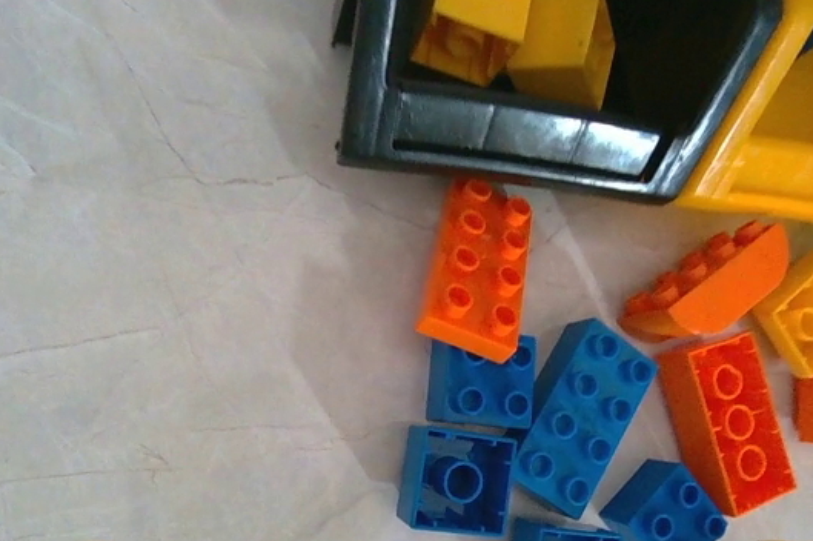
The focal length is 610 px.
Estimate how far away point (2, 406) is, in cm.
17.5
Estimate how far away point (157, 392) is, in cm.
18.8
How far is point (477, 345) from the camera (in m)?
0.19
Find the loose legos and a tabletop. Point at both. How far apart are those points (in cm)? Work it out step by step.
Loose legos: pixel (583, 417), depth ≈ 20.8 cm
Tabletop: pixel (179, 283), depth ≈ 19.2 cm
Gap in the image plane ≈ 14.0 cm
Depth gap = 20.8 - 19.2 = 1.6 cm
Total distance = sqrt(gap in the image plane^2 + depth gap^2) = sqrt(14.0^2 + 1.6^2) = 14.1 cm
